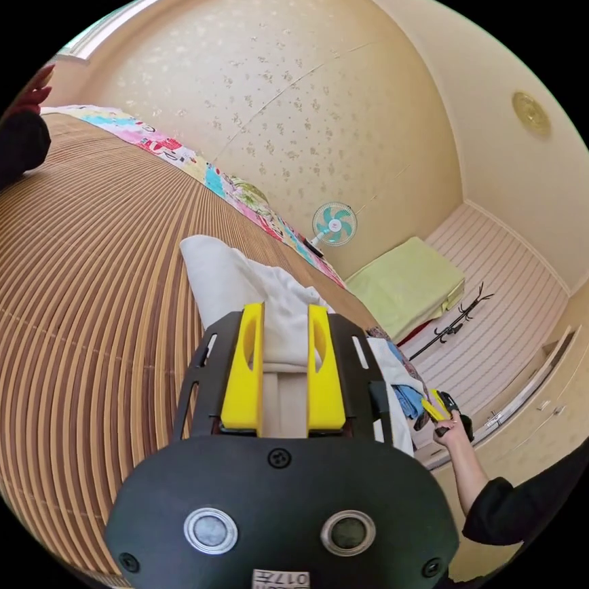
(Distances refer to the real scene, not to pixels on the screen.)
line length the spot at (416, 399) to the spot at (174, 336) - 25.6in
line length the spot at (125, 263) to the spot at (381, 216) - 79.1in
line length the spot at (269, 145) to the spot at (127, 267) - 54.2in
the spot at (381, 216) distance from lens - 67.2in
